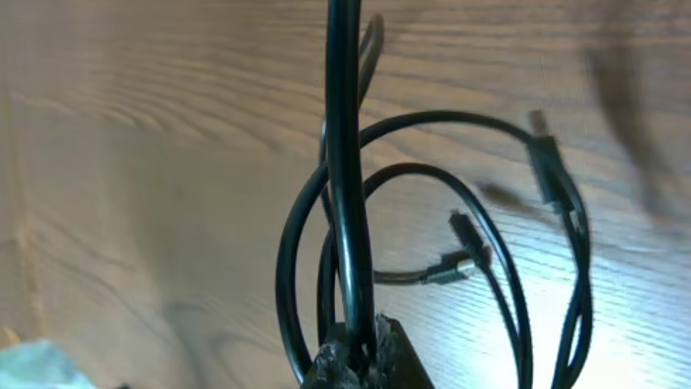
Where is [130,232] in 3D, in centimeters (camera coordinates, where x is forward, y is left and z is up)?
(56.5, 26.3, -4.7)

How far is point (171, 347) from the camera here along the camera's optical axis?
54.6 cm

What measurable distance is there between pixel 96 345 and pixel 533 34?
0.747 meters

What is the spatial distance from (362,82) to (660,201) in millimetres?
182

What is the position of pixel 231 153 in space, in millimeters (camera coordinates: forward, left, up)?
(406, 100, 36)

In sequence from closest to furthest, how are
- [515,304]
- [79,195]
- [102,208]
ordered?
[515,304] < [102,208] < [79,195]

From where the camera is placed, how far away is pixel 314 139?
33.8 cm

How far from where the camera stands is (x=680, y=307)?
0.205 m

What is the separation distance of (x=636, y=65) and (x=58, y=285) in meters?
0.866

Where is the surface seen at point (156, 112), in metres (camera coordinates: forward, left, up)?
(0.478, 0.195, 0.085)

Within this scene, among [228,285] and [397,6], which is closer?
[397,6]

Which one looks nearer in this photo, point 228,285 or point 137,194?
point 228,285

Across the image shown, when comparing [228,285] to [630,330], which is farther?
[228,285]

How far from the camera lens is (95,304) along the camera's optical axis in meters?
0.684

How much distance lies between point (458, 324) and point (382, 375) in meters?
0.223

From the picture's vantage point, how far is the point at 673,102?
19.6cm

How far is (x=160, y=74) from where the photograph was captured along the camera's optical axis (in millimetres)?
460

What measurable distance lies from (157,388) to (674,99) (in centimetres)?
62.3

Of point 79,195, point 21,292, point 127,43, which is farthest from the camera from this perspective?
point 21,292

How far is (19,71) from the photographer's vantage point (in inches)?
28.70

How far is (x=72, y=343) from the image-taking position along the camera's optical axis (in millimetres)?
783

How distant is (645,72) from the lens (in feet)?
0.660

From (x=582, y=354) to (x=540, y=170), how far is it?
0.099m
